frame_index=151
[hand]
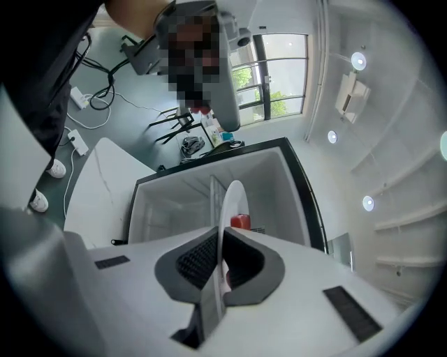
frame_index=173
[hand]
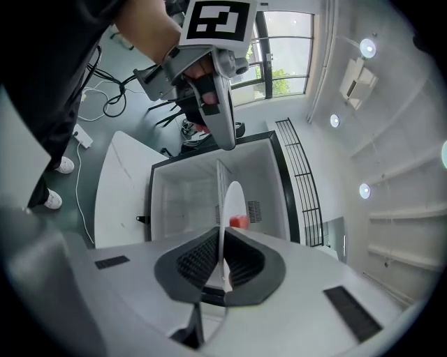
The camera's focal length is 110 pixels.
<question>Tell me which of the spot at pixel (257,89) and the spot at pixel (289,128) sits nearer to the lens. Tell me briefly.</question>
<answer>Should be the spot at pixel (257,89).</answer>
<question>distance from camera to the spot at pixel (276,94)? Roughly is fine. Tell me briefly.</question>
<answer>3.6 m, roughly.</answer>
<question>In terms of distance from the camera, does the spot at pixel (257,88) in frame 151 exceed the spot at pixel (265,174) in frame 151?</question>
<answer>yes</answer>
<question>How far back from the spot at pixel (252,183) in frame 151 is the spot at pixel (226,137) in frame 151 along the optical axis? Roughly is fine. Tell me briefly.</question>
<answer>Estimated 3.5 m.</answer>
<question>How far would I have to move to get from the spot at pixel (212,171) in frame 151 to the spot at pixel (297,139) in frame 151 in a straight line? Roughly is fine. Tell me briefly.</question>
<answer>About 6.0 m.</answer>
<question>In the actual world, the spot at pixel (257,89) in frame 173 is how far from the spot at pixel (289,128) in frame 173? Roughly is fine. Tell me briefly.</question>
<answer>About 2.2 m.</answer>
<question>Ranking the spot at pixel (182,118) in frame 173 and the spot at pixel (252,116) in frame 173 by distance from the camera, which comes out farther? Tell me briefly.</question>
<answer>Probably the spot at pixel (252,116) in frame 173.</answer>
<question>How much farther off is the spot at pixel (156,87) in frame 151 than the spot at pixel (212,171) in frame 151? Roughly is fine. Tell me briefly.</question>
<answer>About 1.3 m further away.</answer>
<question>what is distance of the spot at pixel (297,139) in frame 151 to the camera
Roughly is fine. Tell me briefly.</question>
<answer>Maybe 4.5 m.</answer>
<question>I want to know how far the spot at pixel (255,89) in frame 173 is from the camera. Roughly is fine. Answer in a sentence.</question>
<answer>I'd say 3.5 m.</answer>
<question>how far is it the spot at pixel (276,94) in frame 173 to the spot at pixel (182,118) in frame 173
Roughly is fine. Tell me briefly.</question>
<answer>4.2 m</answer>
